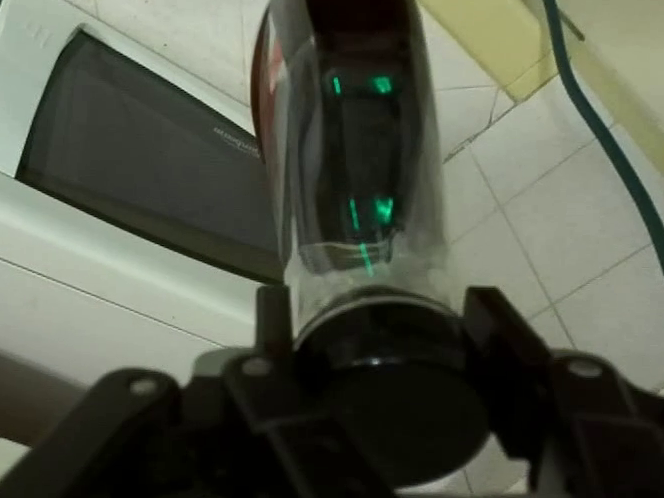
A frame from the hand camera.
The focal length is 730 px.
Operator: Estimate the camera's range to the surface at (161,306).
(1) 256 mm
(2) 387 mm
(3) 170 mm
Robot: 2
Operator: the depth at the bottle seen at (348,132)?
(1) 171 mm
(2) 55 mm
(3) 97 mm
Robot: 1
Operator: closer one? the surface at (428,364) / the surface at (558,223)
(1) the surface at (428,364)
(2) the surface at (558,223)
Robot: 1
Operator: Distance of the surface at (569,395) from the lens?
(1) 258 mm
(2) 123 mm
Robot: 2
Operator: Depth reading at the surface at (648,61)?
(1) 2062 mm
(2) 1113 mm
(3) 601 mm
Robot: 3
Operator: Which one is less deep in the scene, the surface at (472,119) or the surface at (263,300)?
(1) the surface at (472,119)
(2) the surface at (263,300)
Robot: 2
